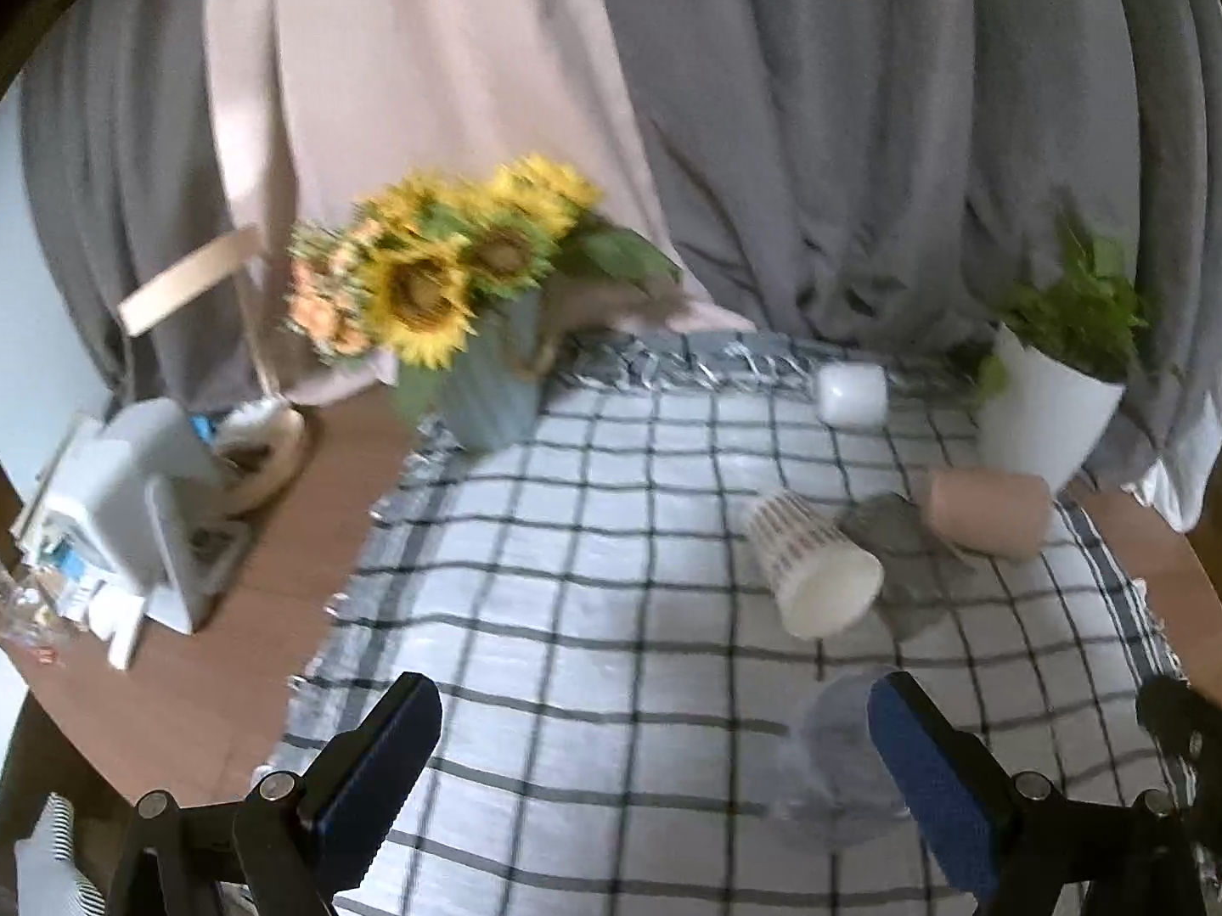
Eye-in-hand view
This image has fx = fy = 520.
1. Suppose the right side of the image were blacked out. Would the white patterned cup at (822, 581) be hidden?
yes
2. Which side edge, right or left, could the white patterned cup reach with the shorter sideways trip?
right
